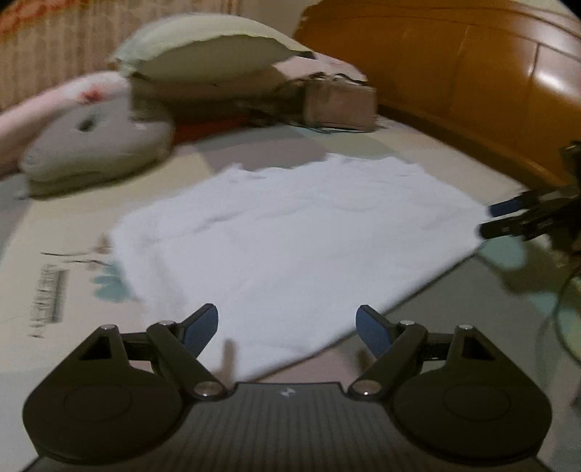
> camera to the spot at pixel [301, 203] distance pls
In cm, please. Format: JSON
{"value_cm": 33}
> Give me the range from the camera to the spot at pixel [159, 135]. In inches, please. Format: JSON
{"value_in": 16}
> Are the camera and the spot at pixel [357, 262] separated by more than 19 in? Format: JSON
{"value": false}
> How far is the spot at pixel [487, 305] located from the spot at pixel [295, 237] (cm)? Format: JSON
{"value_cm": 22}
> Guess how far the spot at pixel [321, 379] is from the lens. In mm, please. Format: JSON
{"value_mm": 165}
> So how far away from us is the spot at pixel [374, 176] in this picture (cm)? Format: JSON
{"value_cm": 42}
